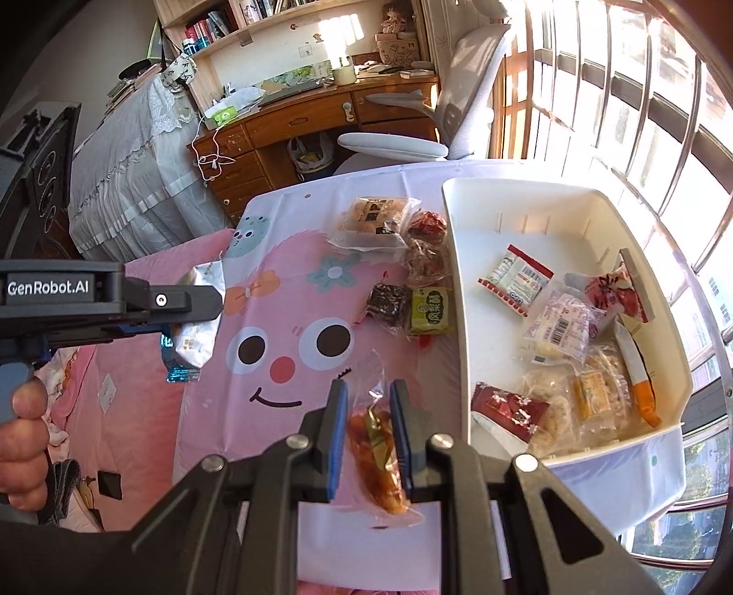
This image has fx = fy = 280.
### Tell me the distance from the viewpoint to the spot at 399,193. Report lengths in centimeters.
46

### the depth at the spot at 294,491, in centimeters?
6

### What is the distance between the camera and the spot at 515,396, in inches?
9

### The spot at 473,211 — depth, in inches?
13

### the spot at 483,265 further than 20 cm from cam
Yes

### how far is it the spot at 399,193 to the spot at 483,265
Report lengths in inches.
8

